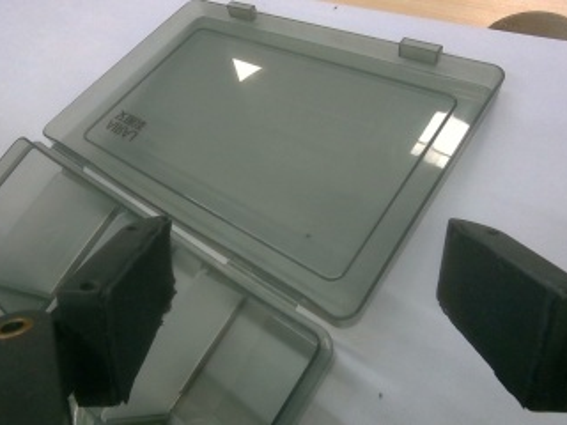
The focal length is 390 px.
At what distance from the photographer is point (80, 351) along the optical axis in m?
0.064

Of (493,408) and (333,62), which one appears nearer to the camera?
(493,408)

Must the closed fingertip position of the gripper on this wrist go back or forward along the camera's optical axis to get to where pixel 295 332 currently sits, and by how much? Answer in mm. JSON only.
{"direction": "forward", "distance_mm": 49}

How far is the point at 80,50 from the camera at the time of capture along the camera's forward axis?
0.291 metres

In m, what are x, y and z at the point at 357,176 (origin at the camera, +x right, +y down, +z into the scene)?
(0.034, -0.017, 0.182)

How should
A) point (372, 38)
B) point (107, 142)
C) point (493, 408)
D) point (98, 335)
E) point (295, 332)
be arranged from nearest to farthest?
point (98, 335), point (493, 408), point (295, 332), point (372, 38), point (107, 142)

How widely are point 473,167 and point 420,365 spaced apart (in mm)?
86

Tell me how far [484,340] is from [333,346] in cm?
8.2

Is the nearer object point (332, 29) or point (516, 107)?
point (516, 107)

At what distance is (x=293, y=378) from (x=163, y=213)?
0.108 m

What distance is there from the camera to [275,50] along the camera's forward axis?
0.230m

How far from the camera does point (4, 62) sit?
316 millimetres

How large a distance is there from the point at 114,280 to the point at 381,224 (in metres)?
0.127

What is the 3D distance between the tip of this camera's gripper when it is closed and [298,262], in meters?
0.063

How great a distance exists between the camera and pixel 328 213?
17.9 cm

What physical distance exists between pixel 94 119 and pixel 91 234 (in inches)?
3.63

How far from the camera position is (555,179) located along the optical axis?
15.7cm

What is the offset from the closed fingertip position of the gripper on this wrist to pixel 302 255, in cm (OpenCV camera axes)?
(0.3, 1.3, 6.2)

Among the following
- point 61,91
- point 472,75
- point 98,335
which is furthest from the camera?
point 61,91

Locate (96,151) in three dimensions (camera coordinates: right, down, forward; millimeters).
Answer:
(-119, -39, 241)

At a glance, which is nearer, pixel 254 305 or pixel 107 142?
pixel 254 305

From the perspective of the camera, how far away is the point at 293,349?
0.159 m

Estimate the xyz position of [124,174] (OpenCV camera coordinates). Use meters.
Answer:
(-0.094, -0.023, 0.225)

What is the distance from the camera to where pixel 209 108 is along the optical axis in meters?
0.226

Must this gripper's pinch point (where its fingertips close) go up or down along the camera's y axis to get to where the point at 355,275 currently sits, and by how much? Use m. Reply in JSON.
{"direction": "down", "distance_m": 0.020}

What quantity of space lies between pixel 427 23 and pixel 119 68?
20.2 centimetres

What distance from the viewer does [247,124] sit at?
213mm
